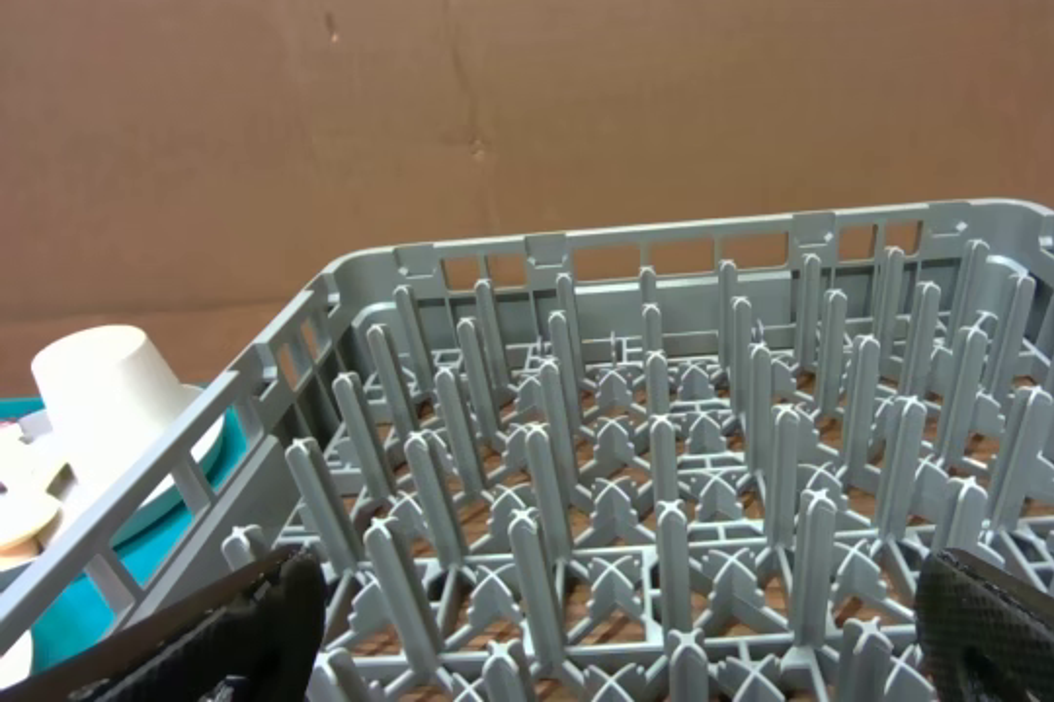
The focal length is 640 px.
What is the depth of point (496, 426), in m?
0.400
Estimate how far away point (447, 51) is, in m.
0.535
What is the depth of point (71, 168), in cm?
59.0
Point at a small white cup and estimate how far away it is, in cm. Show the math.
Location: (114, 392)
Opposite edges: (56, 433), (155, 348)
Size in pixels = sqrt((155 - 56)**2 + (433 - 348)**2) = 130 px
Real size ~ 7.6 cm
Depth = focal length * real size / size in pixels = 640 * 7.6 / 130 = 37.4 cm
